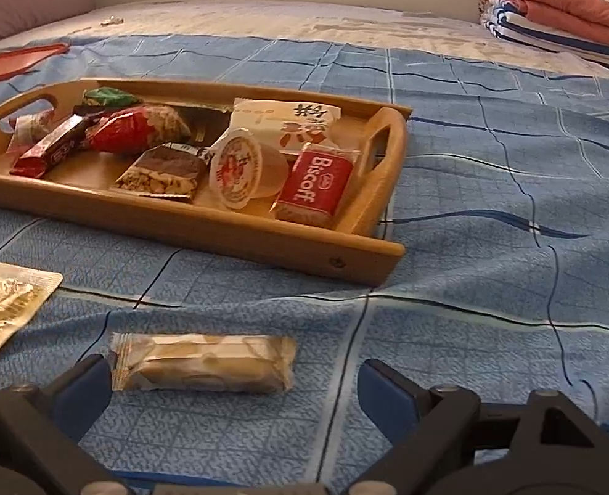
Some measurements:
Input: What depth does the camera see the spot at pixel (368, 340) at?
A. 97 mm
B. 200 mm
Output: B.
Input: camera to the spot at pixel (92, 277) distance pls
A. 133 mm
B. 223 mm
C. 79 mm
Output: B.
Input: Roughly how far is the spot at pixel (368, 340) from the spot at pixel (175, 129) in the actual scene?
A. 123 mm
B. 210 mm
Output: B.
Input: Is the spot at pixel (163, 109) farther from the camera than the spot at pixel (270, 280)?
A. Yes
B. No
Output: A.
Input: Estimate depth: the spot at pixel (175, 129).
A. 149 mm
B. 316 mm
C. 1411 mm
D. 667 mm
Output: B.
